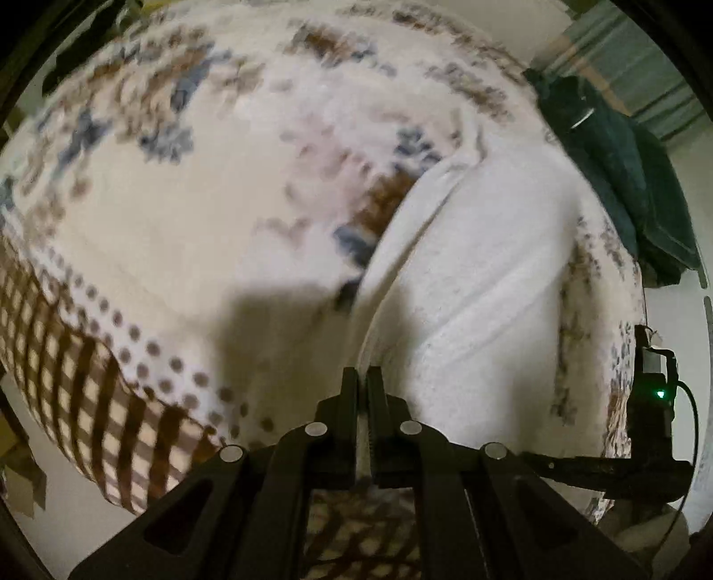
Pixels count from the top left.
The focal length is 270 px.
Prompt: In this image, is the spot at pixel (310, 270) over 410 mm away from the camera?
Response: No.

Prompt: How far away from the viewer does the spot at pixel (147, 167) sit? [millimeters]
Response: 174

Prompt: Distance of the spot at pixel (147, 275) from the lens? [millimeters]
Response: 157

Prompt: Where along the depth axis is the spot at pixel (495, 300), counting from the camera? [millimeters]
Response: 246

Prompt: I'd like the distance from the camera to the spot at pixel (324, 167). [millimeters]
Response: 231

Prompt: please estimate depth for the spot at pixel (562, 137)
[millimeters]
Response: 509

Prompt: How far is the spot at pixel (473, 326) from me, looking through this camera? [millimeters]
Response: 230

Prompt: I'd like to know the distance between the spot at pixel (147, 167) and the spot at pixel (562, 137). [millimeters]
Response: 909

